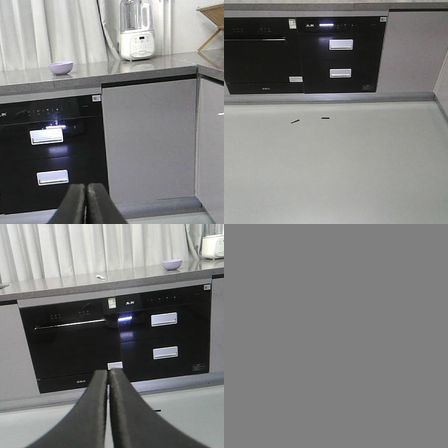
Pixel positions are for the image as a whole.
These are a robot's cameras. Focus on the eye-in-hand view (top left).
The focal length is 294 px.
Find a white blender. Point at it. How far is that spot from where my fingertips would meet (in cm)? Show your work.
Where the fingertips would meet: at (86, 206), depth: about 12.0 cm
White blender: at (137, 33), depth: about 167.7 cm
Ahead = object depth - fingertip depth = 167.7 - 12.0 = 155.7 cm
Right of the fingertips: about 28.8 cm
Down from the fingertips: about -59.9 cm
Distance = sqrt(ahead^2 + right^2 + down^2) = sqrt(155.7^2 + 28.8^2 + (-59.9)^2) = 169.3 cm
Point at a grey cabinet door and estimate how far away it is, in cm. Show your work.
Position in the image: (149, 138)
Opposite edges: (106, 146), (194, 139)
Apparent span = sqrt((194 - 106)^2 + (146 - 139)^2) = 88 px
Physical span: about 45.2 cm
Depth = focal length * physical span / apparent span = 294 * 45.2 / 88 = 151.0 cm
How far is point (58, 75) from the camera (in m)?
1.541
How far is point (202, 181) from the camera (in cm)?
149.2
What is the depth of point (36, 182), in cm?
155.9
